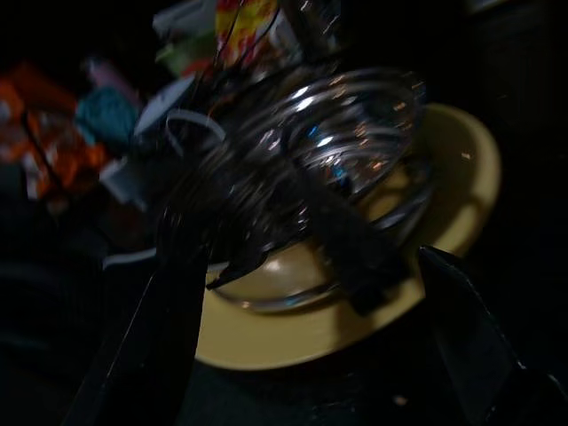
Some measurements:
Distance from camera: which is greater, the surface at (318, 346) or the bowl at (337, 160)?
Options: the surface at (318, 346) | the bowl at (337, 160)
the bowl at (337, 160)

What's the depth to the surface at (454, 368)?
Options: 0.150 metres | 0.084 metres
0.084 metres

So how much further back is the surface at (323, 49) than the surface at (495, 394), then?
Options: 0.148 metres | 0.308 metres
0.308 metres

What's the depth to the surface at (487, 181)?
Options: 0.162 metres | 0.471 metres | 0.276 metres
0.162 metres

What distance is the surface at (457, 213) from the camera at?
Options: 1.253 metres | 0.159 metres | 0.316 metres | 0.630 metres
0.159 metres

Camera distance of the surface at (276, 312)?
Options: 0.032 metres | 0.055 metres | 0.166 metres | 0.096 metres
0.166 metres

Q: distance between the bowl at (337, 160) and the surface at (495, 394)?
Options: 0.108 metres | 0.072 metres | 0.161 metres
0.161 metres

Q: distance between the surface at (454, 368) and the surface at (276, 312)?
Options: 0.175 metres | 0.093 metres | 0.330 metres
0.093 metres

